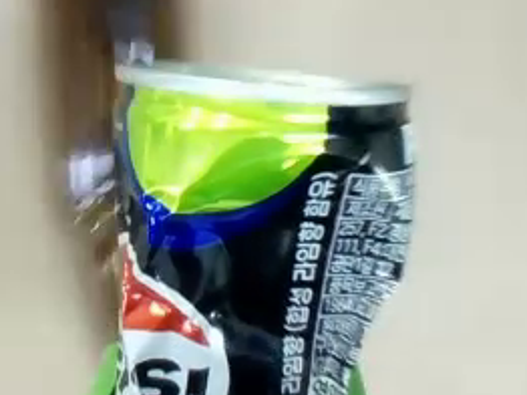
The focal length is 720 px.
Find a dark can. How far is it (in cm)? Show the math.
Position in the image: (262, 182)
Opposite edges: (120, 350), (358, 355)
Size in the image = sqrt((358 - 120)^2 + (355 - 350)^2) = 238 px
Actual size: about 3.8 cm
Distance from the camera = focal length * actual size / size in the image = 720 * 3.8 / 238 = 11.5 cm
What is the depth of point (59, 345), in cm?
30.6
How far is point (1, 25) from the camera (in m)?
0.27
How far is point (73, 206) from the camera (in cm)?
28.4
